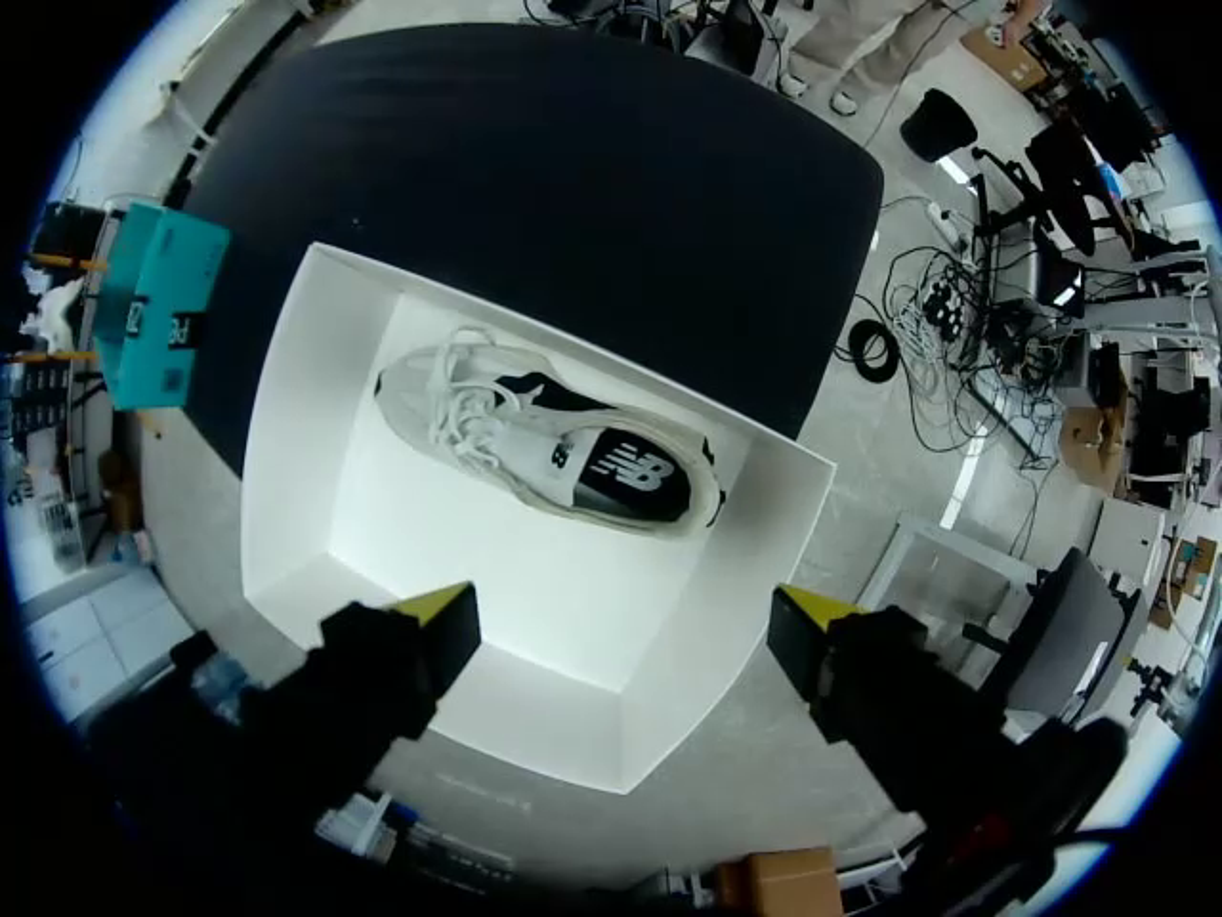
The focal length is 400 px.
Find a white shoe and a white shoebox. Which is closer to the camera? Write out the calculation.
White shoe: at (482, 405), depth ≈ 26.4 cm
White shoebox: at (617, 635), depth ≈ 37.4 cm
Compare the depths: 26.4 < 37.4
Closer to the camera: white shoe
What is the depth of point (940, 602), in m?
1.169
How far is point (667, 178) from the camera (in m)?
0.319
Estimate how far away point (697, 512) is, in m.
0.243
